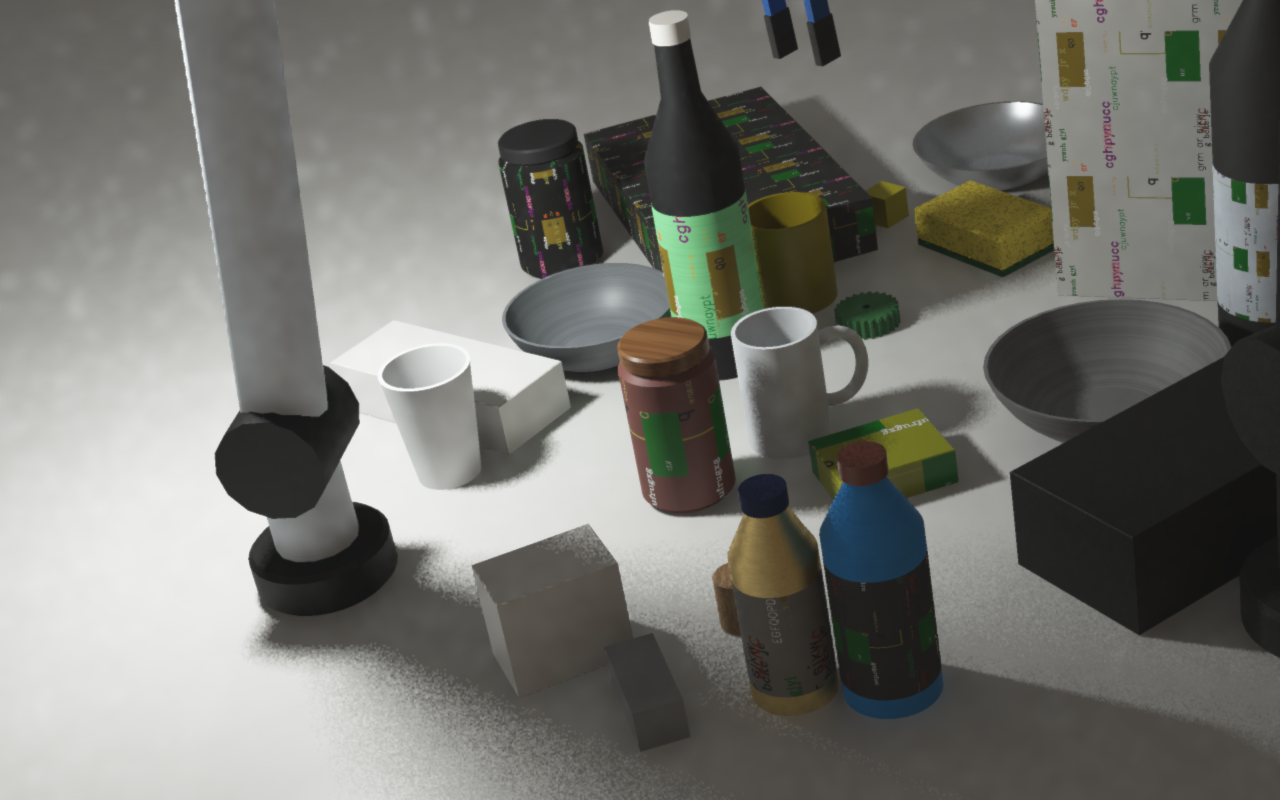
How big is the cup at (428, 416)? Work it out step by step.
Actual size ≈ 11.3 cm
Edges: (421, 346), (437, 489)
Size in pixels = √((437 − 421)² + (489 − 346)²) = 144 px
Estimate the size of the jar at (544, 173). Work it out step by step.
Actual size ≈ 13.7 cm
Edges: (533, 121), (565, 269)
Size in pixels = √((565 − 533)² + (269 − 121)²) = 151 px
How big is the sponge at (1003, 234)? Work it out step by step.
Actual size ≈ 12.2 cm
Edges: (920, 205), (1051, 251)
Size in pixels = √((1051 − 920)² + (251 − 205)²) = 139 px
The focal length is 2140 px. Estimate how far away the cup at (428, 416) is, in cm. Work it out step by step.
Depth = focal length × actual size ÷ size in pixels = 2140 × 11.3 ÷ 144 = 167.9 cm
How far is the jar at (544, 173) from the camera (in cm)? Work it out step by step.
Depth = focal length × actual size ÷ size in pixels = 2140 × 13.7 ÷ 151 = 194.2 cm
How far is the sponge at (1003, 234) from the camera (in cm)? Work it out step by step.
Depth = focal length × actual size ÷ size in pixels = 2140 × 12.2 ÷ 139 = 187.8 cm
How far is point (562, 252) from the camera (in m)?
1.94
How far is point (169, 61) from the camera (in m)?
2.68
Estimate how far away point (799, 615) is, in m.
1.33
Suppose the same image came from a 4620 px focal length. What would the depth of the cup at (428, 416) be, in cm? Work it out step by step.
Depth = focal length × actual size ÷ size in pixels = 4620 × 11.3 ÷ 144 = 362.5 cm
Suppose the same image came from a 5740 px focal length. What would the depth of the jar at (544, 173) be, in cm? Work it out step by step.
Depth = focal length × actual size ÷ size in pixels = 5740 × 13.7 ÷ 151 = 520.8 cm
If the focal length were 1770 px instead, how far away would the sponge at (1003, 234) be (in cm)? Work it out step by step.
Depth = focal length × actual size ÷ size in pixels = 1770 × 12.2 ÷ 139 = 155.4 cm
